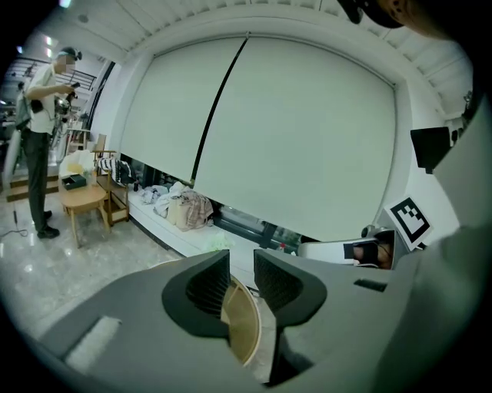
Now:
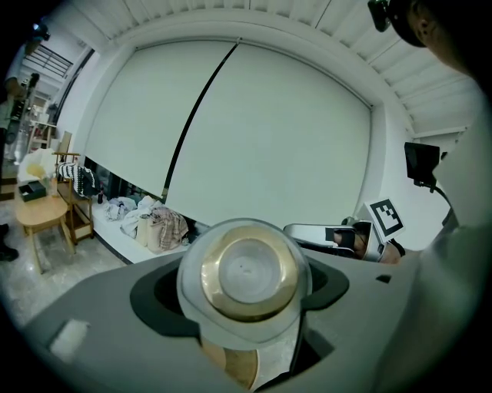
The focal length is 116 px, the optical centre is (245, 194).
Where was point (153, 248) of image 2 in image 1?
[181, 226]
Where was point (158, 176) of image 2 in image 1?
[186, 165]
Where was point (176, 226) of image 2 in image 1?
[202, 207]
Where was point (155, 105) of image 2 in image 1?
[180, 104]
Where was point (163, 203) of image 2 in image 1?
[191, 188]
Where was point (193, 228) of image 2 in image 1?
[218, 212]
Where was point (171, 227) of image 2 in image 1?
[198, 207]
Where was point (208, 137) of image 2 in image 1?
[229, 128]
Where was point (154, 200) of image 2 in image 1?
[184, 186]
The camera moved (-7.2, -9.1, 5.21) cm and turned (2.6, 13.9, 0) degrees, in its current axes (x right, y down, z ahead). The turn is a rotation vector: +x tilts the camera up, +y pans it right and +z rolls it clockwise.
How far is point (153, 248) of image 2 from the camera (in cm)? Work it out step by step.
Match in image 1: (181, 226)
Lens distortion: too large to triangulate
Estimated depth ≈ 68.5 cm
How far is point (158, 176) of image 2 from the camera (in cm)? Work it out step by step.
Match in image 1: (186, 165)
Lens distortion: too large to triangulate
Estimated depth ≈ 85.6 cm
